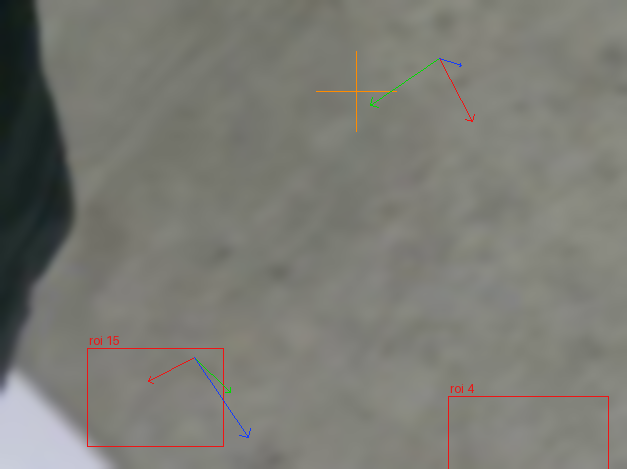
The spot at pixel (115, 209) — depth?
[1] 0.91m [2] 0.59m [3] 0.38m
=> 2
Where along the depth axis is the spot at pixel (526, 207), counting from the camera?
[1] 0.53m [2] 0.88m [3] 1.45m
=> 1
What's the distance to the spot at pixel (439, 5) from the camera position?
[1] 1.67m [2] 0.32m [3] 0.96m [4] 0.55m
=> 4
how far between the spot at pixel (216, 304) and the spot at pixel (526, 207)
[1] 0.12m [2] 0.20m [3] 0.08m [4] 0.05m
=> 2
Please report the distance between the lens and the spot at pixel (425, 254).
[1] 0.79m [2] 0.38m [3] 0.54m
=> 3
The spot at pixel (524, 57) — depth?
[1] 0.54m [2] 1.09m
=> 1
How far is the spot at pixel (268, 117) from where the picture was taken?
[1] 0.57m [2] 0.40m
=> 1
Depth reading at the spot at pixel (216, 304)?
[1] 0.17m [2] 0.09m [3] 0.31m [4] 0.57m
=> 4
